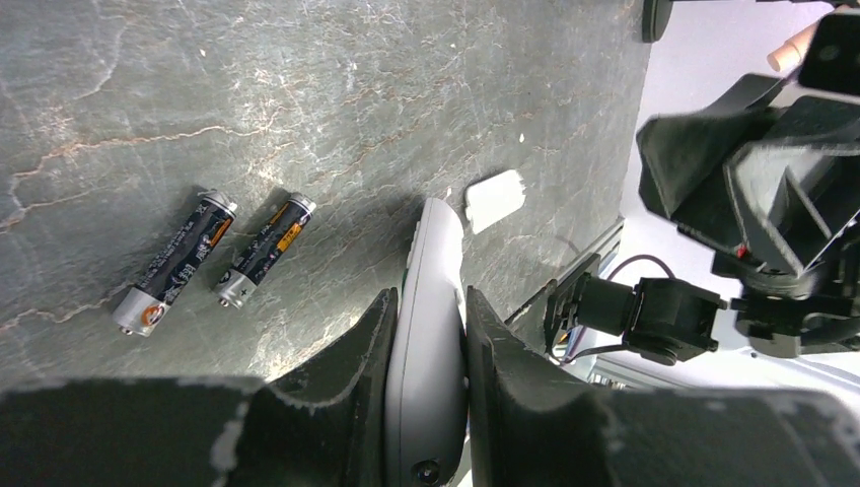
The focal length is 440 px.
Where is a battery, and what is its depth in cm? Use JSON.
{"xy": [141, 309], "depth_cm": 10.8}
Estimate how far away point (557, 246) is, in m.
0.453
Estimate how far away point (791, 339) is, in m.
0.319
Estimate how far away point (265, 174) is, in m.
0.140
